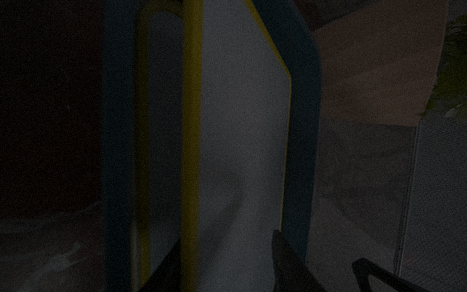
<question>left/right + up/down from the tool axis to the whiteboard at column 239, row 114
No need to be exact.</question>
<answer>right: 0 cm, up: 6 cm</answer>
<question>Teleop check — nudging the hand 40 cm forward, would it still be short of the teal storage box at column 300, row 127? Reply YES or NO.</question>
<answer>NO</answer>
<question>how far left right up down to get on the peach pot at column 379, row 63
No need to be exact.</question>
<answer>right: 21 cm, up: 8 cm</answer>
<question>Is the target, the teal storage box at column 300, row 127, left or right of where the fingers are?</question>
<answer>right</answer>
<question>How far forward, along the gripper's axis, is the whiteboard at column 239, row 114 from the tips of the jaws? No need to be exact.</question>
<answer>~3 cm</answer>
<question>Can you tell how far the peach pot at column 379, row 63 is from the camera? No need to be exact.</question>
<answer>~23 cm</answer>
